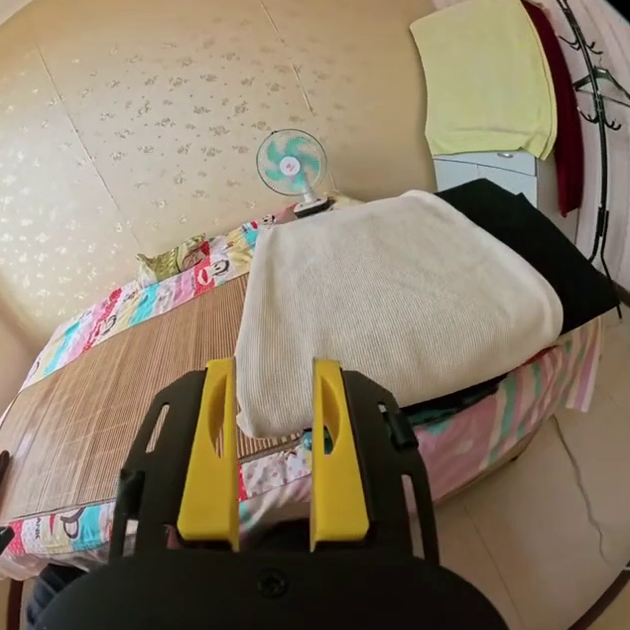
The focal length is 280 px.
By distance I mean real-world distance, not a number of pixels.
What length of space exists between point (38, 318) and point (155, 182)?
131.5cm

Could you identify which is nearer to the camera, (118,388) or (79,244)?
(118,388)

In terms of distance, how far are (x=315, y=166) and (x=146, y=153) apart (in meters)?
0.916

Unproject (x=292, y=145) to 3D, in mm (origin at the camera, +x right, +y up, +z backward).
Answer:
(-84, 826, -1241)

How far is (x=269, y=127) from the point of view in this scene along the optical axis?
1.372m

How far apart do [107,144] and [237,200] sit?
2.728ft

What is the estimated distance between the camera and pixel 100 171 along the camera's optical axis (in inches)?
46.54

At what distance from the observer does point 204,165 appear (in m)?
1.372

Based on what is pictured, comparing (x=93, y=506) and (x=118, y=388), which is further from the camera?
(x=118, y=388)

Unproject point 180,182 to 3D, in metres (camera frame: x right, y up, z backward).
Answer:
(-0.716, 0.776, -1.372)

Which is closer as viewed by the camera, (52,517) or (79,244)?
(52,517)

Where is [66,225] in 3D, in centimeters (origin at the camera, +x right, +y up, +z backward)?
(-144.6, 63.0, -122.9)

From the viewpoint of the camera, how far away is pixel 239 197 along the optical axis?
151.6 cm

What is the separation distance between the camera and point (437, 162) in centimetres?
159.9

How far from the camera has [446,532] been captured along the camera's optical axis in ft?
2.185

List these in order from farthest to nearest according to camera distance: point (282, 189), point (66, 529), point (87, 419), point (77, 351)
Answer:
point (282, 189) → point (77, 351) → point (87, 419) → point (66, 529)

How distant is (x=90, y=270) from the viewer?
1.398 meters

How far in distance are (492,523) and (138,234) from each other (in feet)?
7.037

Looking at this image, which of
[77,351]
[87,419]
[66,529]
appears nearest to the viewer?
[66,529]

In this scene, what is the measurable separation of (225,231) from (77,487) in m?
1.481

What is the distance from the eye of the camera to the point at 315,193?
149.8 centimetres

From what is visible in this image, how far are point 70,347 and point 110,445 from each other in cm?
99.7

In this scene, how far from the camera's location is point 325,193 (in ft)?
5.239
